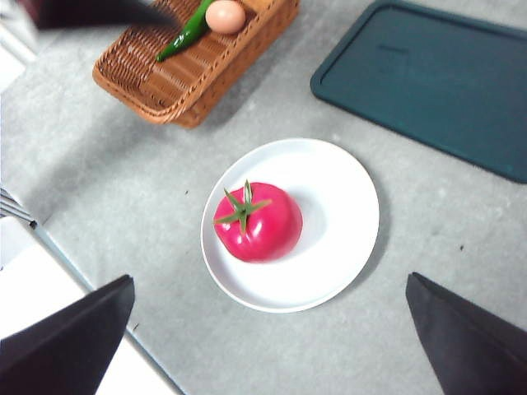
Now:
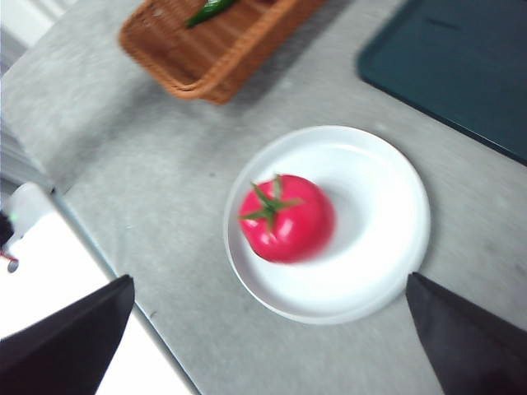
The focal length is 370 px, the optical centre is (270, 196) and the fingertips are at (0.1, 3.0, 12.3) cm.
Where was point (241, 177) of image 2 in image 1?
[214, 191]
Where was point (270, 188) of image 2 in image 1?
[241, 194]
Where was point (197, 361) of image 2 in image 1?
[181, 365]
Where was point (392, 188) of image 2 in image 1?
[348, 188]
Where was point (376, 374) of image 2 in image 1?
[346, 353]
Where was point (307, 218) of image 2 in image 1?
[276, 219]
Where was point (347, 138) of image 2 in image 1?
[307, 148]
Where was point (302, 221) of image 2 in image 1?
[272, 221]
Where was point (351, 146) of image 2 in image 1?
[311, 155]
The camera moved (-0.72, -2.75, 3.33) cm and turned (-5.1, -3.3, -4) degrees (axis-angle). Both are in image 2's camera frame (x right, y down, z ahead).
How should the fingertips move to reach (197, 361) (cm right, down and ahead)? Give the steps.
In image 1: (181, 365)
Lens distortion: small
Without the rotation = (181, 365) rotated by (5.1, 3.3, 4) degrees = (196, 319)
Disparity in y = 319 − 361 = -42 px
Pixels from centre = 319 − 196 = 123 px
Depth = (focal length × move down − pixels from centre × move ahead) ÷ disparity = (370 × (-2.75) − 123 × 3.33) ÷ (-42) = (-1017.5 − 409.59) ÷ (-42) = -1427.09 ÷ (-42) = 34.0 cm
Right of the camera = (x − centre x) × depth ÷ focal length = (197 − 270) × 34.0 ÷ 370 = -6.7 cm
Down from the camera = (y − centre y) × depth ÷ focal length = (361 − 196) × 34.0 ÷ 370 = 15.2 cm
From the fingertips = (right, down, depth) − fingertips = (-6.7, 15.2, 34.0) − (0.1, 3.0, 12.3) = (-6.8, 12.2, 21.7) cm
Between the fingers? no
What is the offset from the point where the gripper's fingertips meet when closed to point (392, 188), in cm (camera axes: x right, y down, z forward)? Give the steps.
In image 1: (348, 188)
Lens distortion: small
Without the rotation = (348, 188) rotated by (5.1, 3.3, 4) degrees = (373, 161)
Disparity in y = 161 − 188 = -27 px
Pixels from centre = 161 − 196 = -35 px
Depth = (focal length × move down − pixels from centre × move ahead) ÷ disparity = (370 × (-2.75) − (-35) × 3.33) ÷ (-27) = (-1017.5 − (-116.55)) ÷ (-27) = -900.95 ÷ (-27) = 33.4 cm
Right of the camera = (x − centre x) × depth ÷ focal length = (392 − 270) × 33.4 ÷ 370 = 11.0 cm
Down from the camera = (y − centre y) × depth ÷ focal length = (188 − 196) × 33.4 ÷ 370 = -0.7 cm
From the fingertips = (right, down, depth) − fingertips = (11.0, -0.7, 33.4) − (0.1, 3.0, 12.3) = (10.9, -3.7, 21.1) cm
Between the fingers? no
